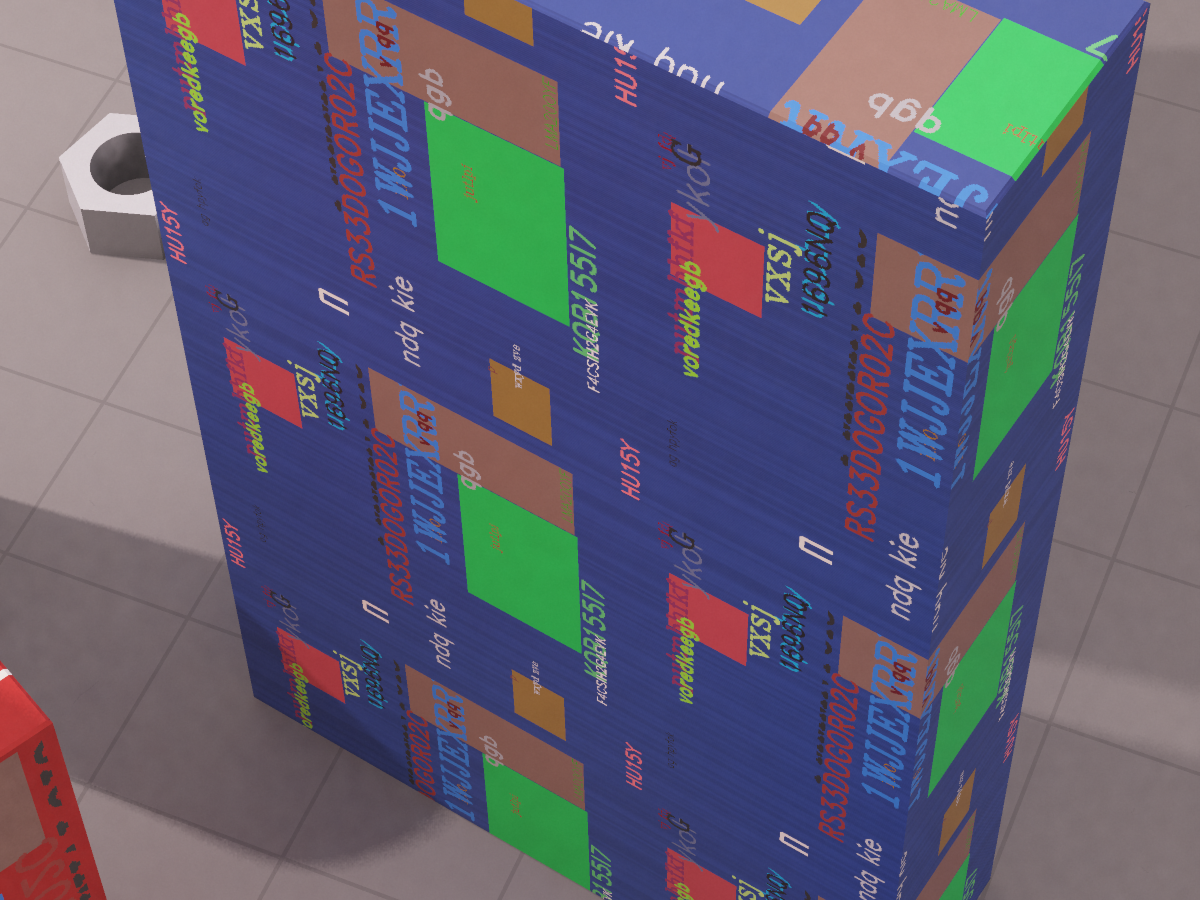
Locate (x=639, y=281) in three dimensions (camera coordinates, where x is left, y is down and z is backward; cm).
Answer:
(-0.7, -3.1, -56.6)

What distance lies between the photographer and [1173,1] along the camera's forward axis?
962 millimetres

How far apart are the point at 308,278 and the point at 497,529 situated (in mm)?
73

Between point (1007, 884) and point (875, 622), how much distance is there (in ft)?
0.64

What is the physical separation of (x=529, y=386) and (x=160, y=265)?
1.027 ft

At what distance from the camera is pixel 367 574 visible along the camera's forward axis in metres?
0.72

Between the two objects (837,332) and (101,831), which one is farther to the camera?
(101,831)

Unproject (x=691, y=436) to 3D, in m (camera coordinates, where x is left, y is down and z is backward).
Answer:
(-0.018, -0.003, -0.593)

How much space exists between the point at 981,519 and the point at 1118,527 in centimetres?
26.3

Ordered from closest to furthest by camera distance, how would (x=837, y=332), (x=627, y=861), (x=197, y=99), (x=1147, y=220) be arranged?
1. (x=837, y=332)
2. (x=197, y=99)
3. (x=627, y=861)
4. (x=1147, y=220)

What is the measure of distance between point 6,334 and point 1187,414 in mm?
343

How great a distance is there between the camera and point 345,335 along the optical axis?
644 mm

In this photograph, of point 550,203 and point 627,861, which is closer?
point 550,203

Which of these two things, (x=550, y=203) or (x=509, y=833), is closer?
(x=550, y=203)

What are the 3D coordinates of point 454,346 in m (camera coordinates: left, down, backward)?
(0.030, -0.021, -0.621)

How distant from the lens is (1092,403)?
2.844 feet

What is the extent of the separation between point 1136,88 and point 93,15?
32.9 cm

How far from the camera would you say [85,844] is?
2.074 ft

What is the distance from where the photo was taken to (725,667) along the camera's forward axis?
2.137 feet

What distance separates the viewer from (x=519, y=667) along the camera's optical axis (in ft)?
2.32

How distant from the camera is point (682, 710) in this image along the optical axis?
67.7 centimetres

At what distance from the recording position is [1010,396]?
0.56m

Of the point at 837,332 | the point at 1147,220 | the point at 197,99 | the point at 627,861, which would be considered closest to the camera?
the point at 837,332
